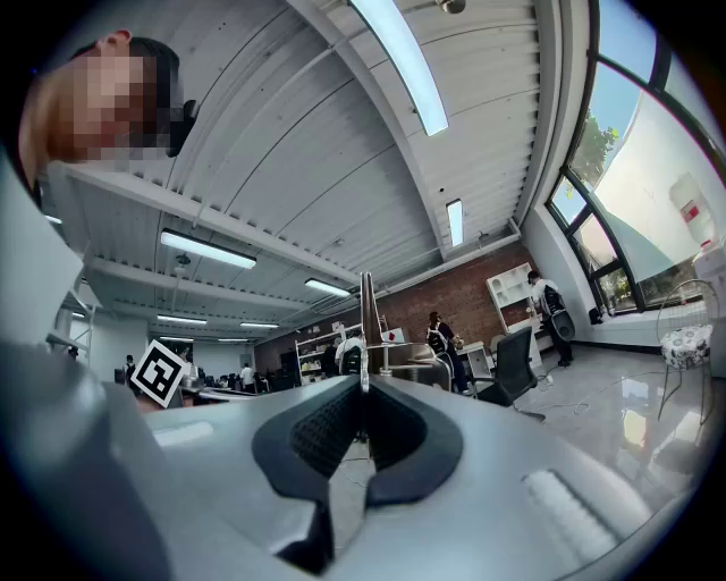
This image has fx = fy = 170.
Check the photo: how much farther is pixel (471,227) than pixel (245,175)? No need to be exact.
About 1.7 m further away.

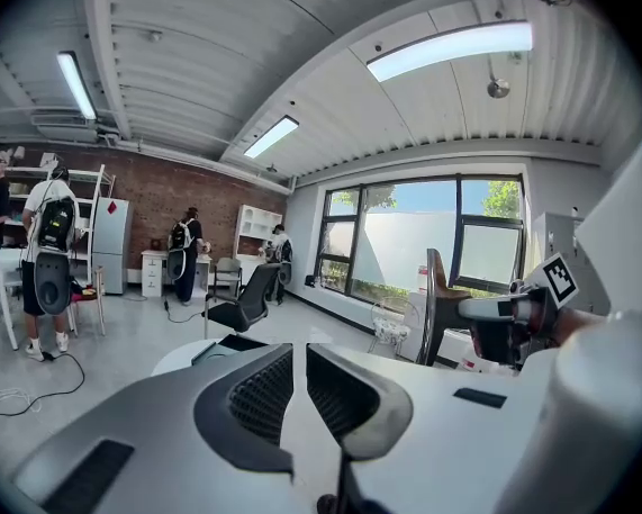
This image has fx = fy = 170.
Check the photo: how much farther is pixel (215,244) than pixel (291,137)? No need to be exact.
About 0.8 m further away.

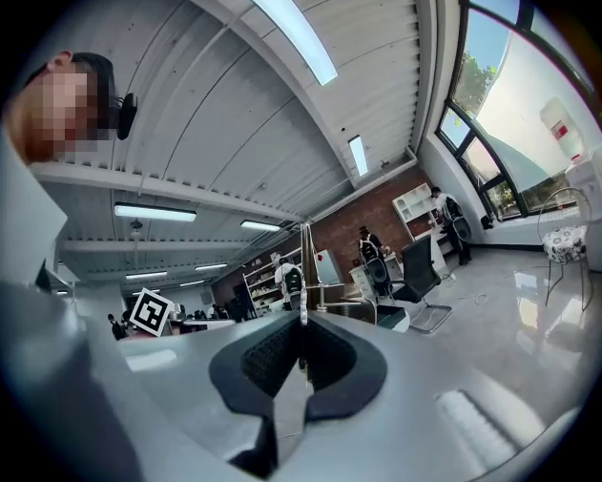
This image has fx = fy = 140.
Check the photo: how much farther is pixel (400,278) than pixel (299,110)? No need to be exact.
About 1.6 m further away.

